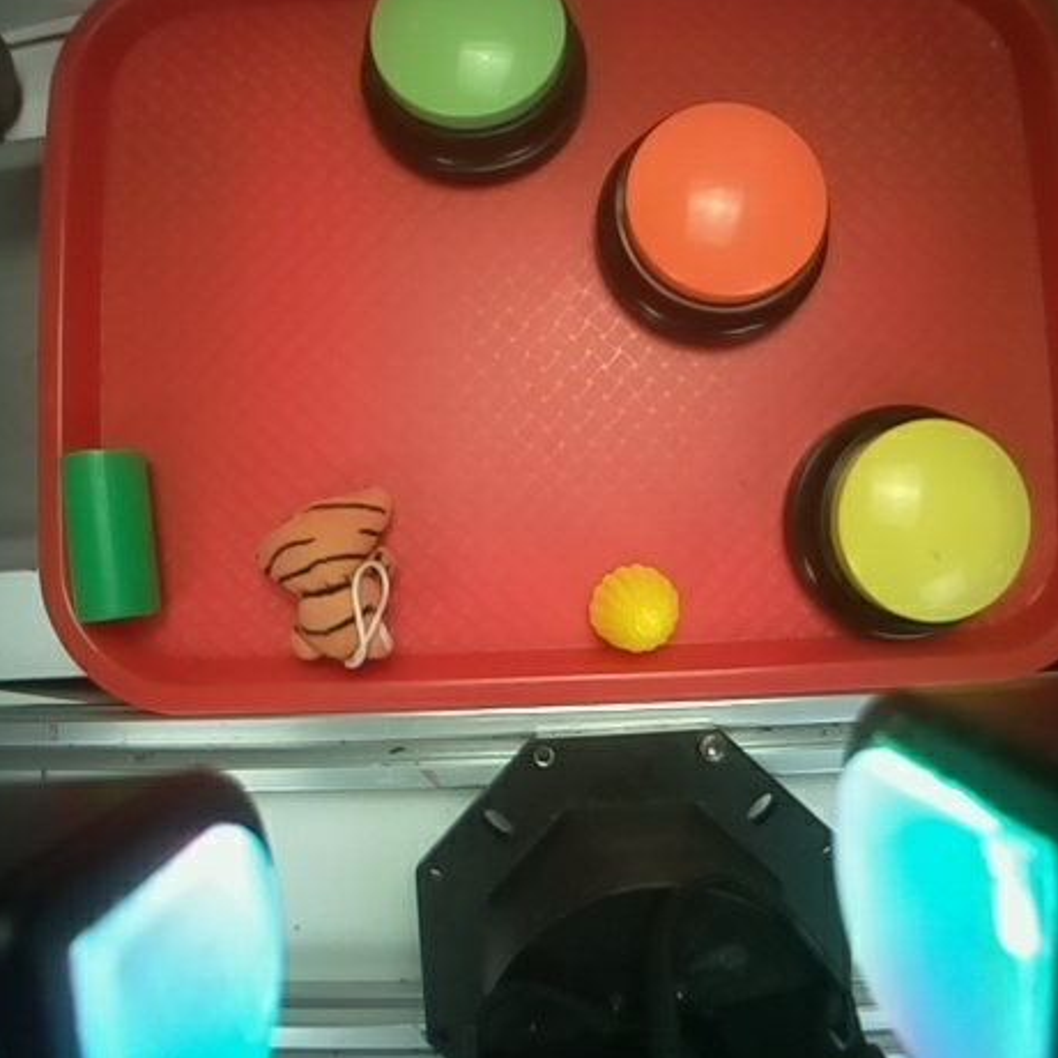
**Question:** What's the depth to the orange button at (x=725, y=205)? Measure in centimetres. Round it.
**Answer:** Its depth is about 26 centimetres.

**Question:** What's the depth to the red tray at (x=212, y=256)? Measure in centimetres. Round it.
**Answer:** Its depth is about 30 centimetres.

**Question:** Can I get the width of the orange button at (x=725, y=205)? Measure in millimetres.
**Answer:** That'd be about 73 millimetres.

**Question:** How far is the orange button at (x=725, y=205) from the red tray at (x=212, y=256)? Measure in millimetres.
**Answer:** It comes to 200 millimetres.

